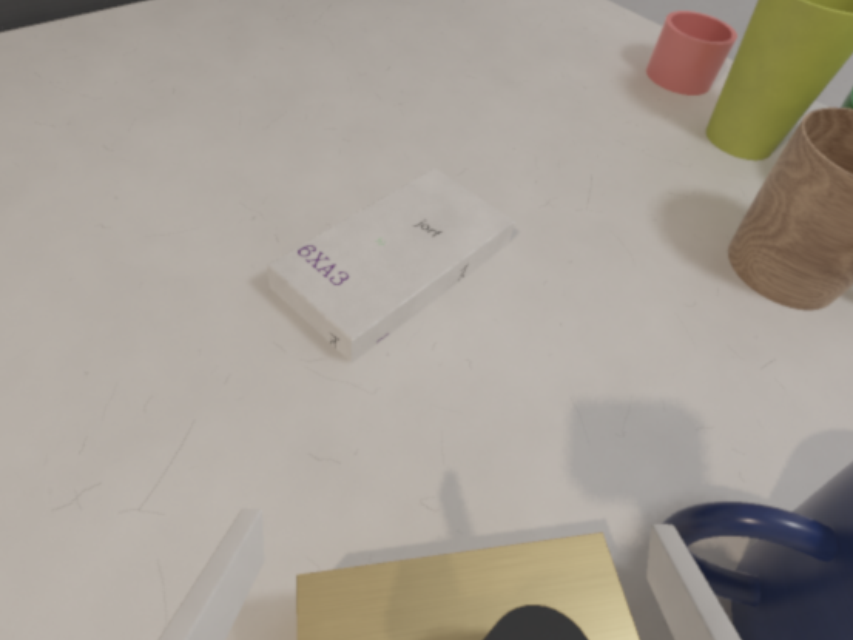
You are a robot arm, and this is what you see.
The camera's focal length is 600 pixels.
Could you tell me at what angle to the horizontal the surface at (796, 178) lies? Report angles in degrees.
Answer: ~89°
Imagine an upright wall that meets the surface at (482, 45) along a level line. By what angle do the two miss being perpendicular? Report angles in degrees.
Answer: ~0°
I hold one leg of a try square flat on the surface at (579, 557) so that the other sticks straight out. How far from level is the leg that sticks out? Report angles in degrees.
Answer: ~90°
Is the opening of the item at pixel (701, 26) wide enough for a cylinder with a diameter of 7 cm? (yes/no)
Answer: no
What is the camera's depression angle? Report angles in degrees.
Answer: ~52°
